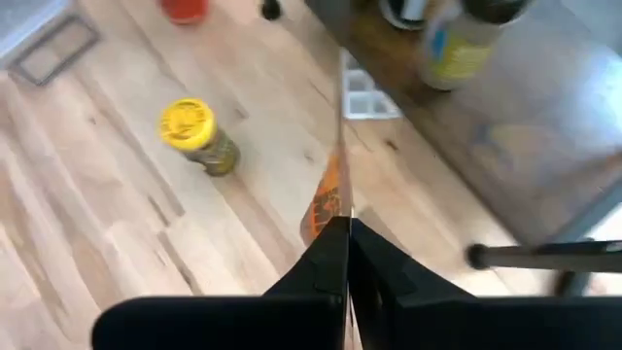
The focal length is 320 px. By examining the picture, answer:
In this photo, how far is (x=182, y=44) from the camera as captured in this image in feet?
1.407

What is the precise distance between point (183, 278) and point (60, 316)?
137 mm

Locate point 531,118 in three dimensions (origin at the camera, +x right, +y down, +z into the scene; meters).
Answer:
(0.192, -0.052, 0.279)

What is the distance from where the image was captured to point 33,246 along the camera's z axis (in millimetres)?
361

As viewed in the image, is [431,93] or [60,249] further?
[60,249]

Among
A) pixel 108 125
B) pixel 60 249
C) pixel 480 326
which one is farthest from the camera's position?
pixel 108 125

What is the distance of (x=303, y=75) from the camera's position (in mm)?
418

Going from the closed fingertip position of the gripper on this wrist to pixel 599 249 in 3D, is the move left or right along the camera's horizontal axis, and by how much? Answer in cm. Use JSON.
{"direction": "right", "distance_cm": 17.6}

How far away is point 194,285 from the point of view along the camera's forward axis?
1.154 feet

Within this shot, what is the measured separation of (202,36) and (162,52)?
0.189 feet

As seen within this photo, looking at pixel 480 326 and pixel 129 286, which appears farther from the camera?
pixel 129 286

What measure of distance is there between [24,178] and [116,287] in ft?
0.599

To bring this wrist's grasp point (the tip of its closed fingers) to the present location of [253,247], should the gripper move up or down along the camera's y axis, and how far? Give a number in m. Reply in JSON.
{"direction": "down", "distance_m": 0.063}

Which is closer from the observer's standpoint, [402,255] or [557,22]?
[402,255]

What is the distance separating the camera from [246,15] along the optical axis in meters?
0.441

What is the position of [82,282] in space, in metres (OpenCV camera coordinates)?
(-0.265, 0.120, 0.352)

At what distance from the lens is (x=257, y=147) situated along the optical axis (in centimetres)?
39.3

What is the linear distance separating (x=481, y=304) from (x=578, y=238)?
298 mm

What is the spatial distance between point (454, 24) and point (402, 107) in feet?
0.267

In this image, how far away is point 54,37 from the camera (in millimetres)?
432

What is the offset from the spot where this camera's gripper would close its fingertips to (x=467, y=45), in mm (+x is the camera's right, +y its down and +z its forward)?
(100, -115, 120)

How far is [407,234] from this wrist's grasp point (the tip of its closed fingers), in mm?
279

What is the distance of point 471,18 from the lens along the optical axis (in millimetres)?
209

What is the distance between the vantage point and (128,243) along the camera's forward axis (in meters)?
0.362

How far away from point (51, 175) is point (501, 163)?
499 mm

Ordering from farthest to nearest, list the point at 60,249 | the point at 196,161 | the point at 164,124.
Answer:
the point at 60,249 → the point at 196,161 → the point at 164,124

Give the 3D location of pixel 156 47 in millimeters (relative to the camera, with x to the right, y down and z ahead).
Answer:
(-220, -177, 428)
